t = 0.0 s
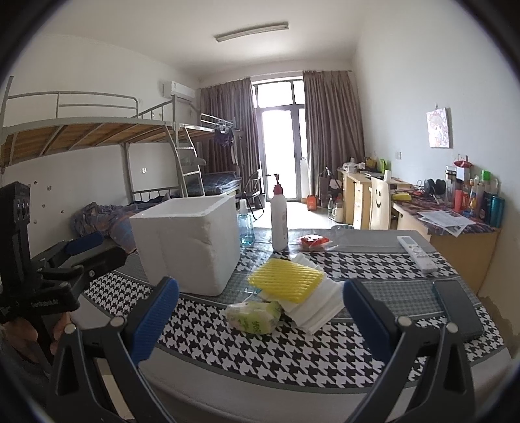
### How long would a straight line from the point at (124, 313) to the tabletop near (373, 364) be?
That's roughly 0.43m.

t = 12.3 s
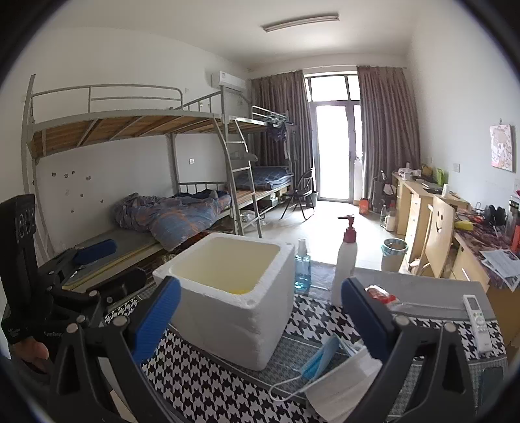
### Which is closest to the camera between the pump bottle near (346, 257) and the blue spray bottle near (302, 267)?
Should be the pump bottle.

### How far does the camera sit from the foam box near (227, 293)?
Its depth is about 0.23m.

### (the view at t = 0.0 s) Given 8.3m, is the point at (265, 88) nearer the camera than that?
yes

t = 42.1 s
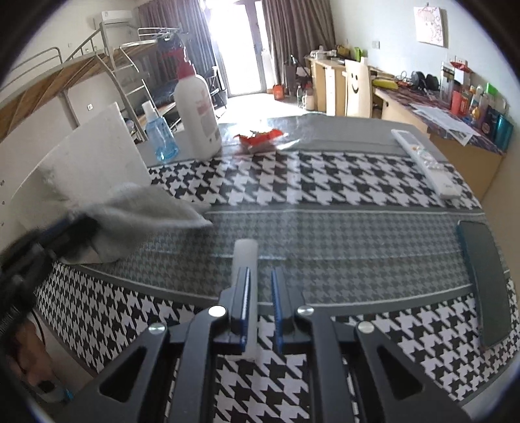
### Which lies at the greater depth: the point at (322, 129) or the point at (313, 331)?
I'd go with the point at (322, 129).

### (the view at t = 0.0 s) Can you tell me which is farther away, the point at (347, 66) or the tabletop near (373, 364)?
That would be the point at (347, 66).

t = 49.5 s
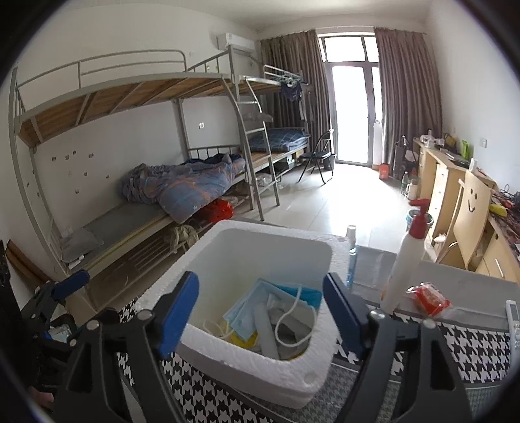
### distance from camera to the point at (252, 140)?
Close to 3.29m.

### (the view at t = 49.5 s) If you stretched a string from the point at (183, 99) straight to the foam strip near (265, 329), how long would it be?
~2.82m

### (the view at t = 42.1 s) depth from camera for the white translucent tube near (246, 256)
About 0.19m from the camera.

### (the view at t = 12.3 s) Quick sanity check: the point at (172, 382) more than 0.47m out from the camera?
no

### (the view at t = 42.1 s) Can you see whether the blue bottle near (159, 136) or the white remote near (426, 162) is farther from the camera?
Looks like the blue bottle.

